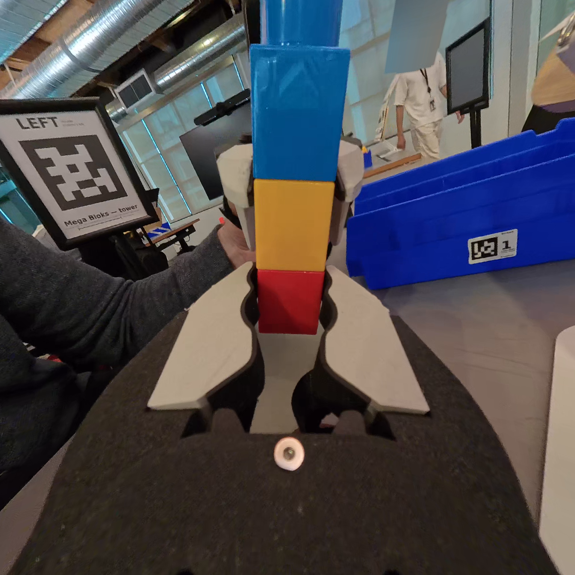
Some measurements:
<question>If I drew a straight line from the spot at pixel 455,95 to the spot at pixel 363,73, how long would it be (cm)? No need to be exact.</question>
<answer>Approx. 361 cm</answer>
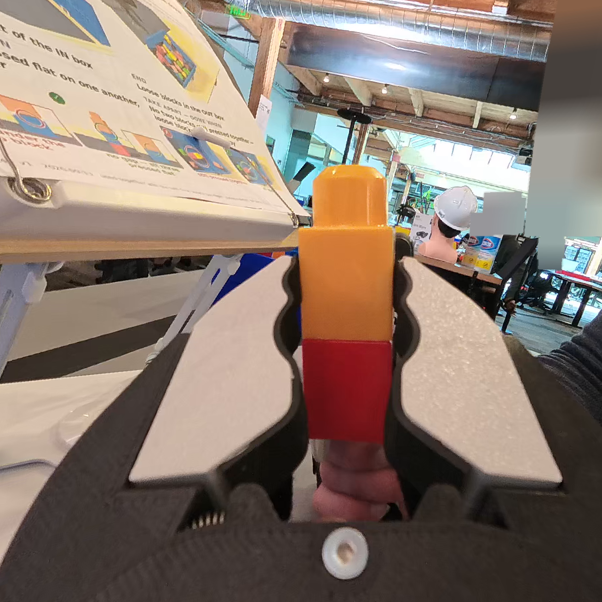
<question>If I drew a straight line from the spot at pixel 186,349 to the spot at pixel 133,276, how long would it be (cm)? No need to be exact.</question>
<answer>Approx. 261 cm</answer>
